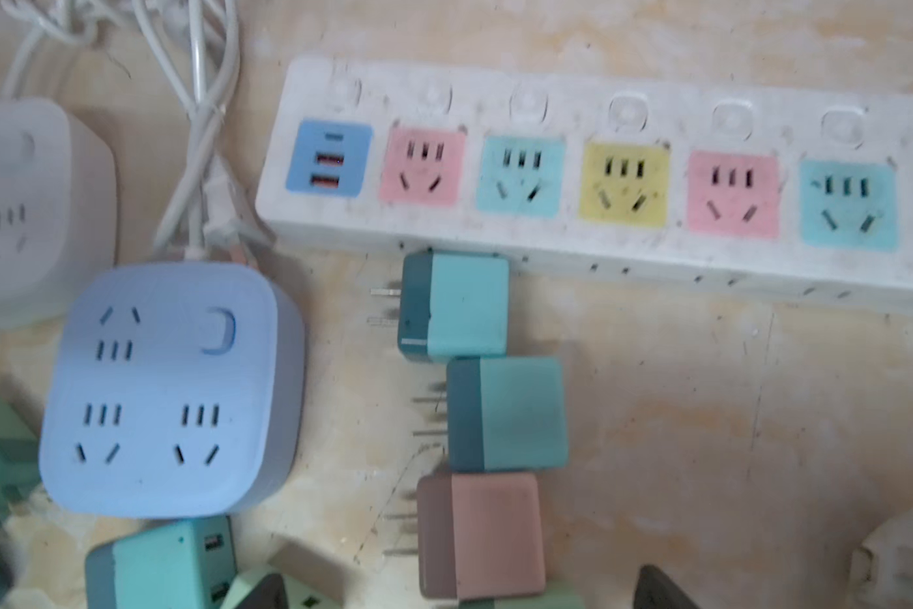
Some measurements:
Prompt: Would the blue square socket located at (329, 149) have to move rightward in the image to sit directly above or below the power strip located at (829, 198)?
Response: Yes

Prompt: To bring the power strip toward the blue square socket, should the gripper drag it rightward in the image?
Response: No

